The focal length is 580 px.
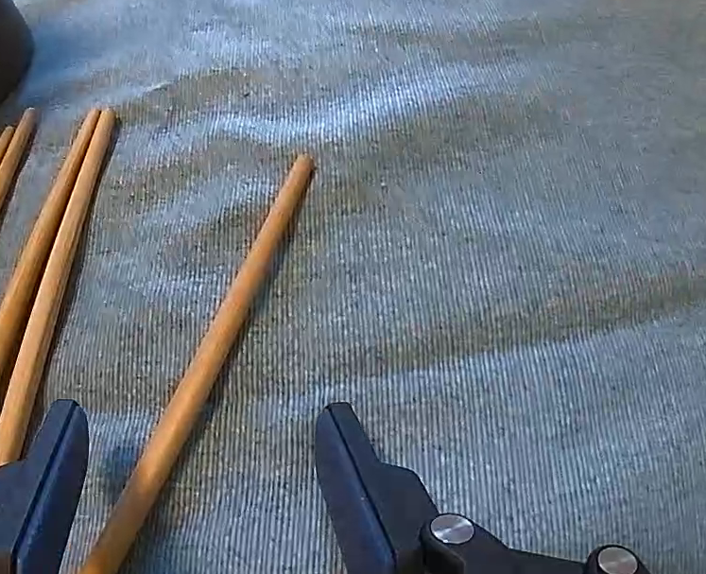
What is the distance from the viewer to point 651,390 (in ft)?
0.415

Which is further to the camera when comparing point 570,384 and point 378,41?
point 378,41

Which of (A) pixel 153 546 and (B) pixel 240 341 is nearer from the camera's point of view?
(A) pixel 153 546

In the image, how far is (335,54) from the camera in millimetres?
180

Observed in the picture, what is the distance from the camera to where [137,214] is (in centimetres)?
15.8

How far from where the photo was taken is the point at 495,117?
164 millimetres

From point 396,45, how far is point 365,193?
0.198ft

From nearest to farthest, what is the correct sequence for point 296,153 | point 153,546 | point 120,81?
point 153,546 < point 296,153 < point 120,81

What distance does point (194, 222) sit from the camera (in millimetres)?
155

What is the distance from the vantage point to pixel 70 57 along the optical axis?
0.195 meters

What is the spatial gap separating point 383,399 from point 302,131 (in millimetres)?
82

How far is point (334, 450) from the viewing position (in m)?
0.104

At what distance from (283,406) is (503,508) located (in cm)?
5.6

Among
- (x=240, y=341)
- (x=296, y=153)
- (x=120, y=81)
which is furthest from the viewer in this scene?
(x=120, y=81)

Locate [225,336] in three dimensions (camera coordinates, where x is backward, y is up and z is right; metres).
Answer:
(-0.136, -0.012, -0.030)

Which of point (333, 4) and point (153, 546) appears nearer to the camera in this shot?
point (153, 546)

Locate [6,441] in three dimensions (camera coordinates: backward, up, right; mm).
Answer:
(-124, -41, -85)

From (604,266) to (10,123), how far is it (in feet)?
0.669

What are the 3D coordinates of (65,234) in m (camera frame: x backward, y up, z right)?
(-0.152, 0.015, -0.082)

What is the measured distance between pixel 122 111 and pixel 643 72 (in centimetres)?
17.8

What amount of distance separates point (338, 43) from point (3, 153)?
0.407ft

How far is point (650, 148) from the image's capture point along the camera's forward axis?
6.16 inches

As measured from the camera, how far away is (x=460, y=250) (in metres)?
0.146
